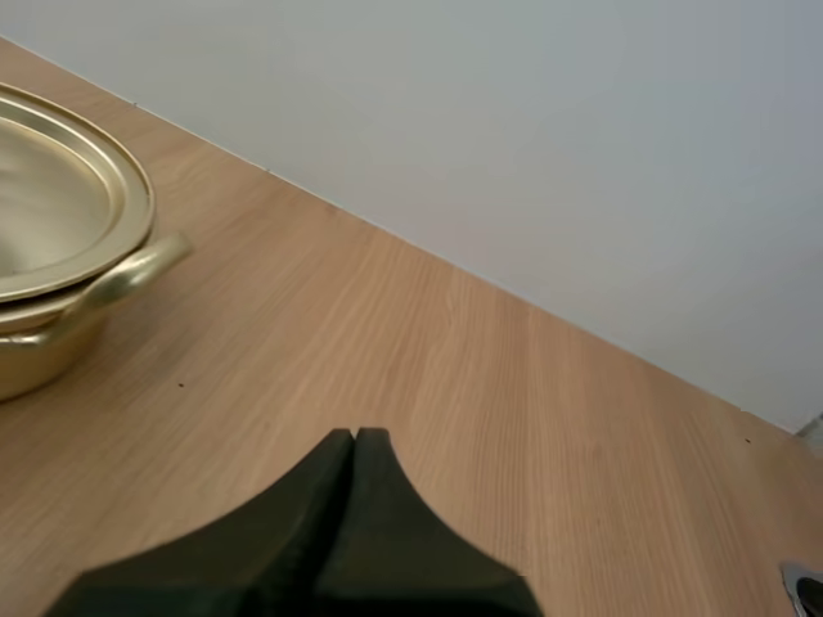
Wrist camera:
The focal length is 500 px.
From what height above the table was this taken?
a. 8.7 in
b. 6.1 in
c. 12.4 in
a.
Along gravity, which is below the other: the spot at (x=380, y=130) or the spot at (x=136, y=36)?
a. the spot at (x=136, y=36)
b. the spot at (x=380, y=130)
a.
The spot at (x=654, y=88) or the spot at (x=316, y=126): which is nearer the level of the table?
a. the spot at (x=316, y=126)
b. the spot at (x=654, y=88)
a.
